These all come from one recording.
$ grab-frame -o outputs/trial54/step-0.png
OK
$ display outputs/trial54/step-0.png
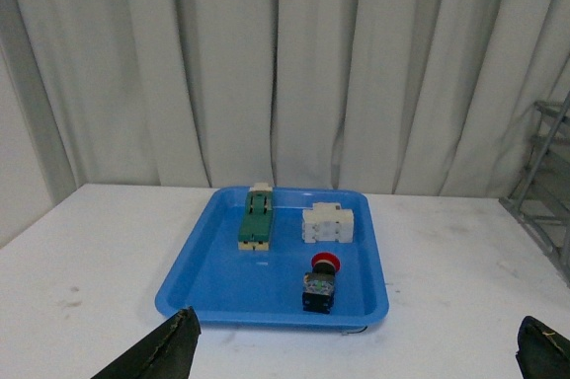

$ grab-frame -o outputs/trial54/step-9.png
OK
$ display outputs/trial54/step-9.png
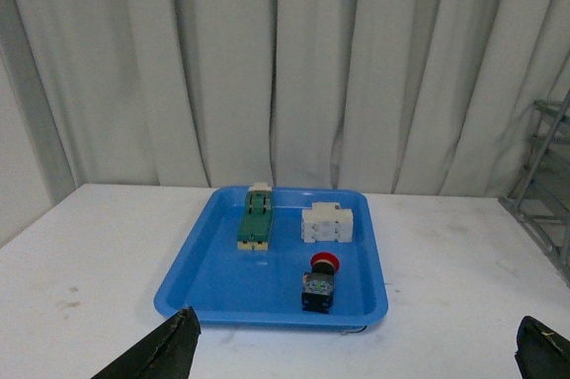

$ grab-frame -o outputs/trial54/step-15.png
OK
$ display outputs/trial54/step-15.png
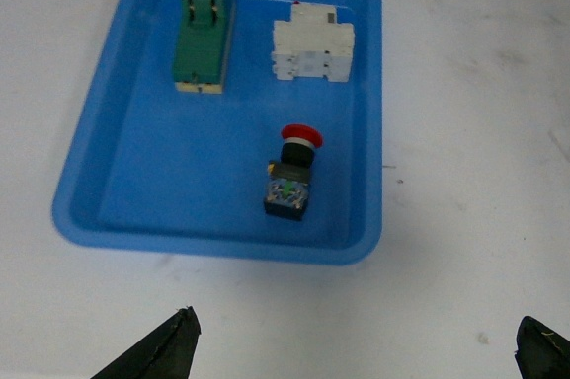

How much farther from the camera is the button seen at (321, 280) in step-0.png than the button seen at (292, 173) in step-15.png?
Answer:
5.9 inches
